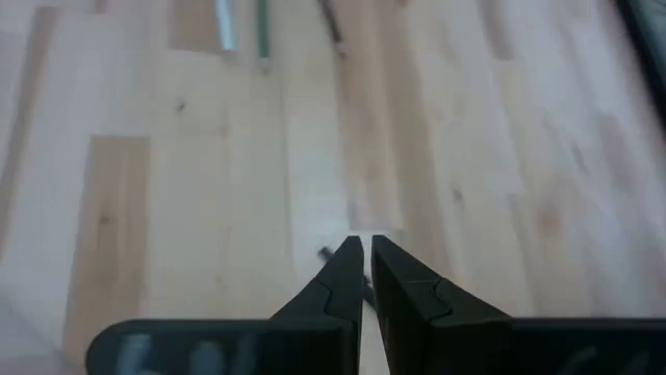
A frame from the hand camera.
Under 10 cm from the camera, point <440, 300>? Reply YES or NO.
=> YES
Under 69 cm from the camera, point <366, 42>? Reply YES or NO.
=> YES
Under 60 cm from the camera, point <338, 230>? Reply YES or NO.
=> YES
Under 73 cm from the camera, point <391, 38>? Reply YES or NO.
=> YES
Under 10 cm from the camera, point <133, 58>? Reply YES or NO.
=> NO
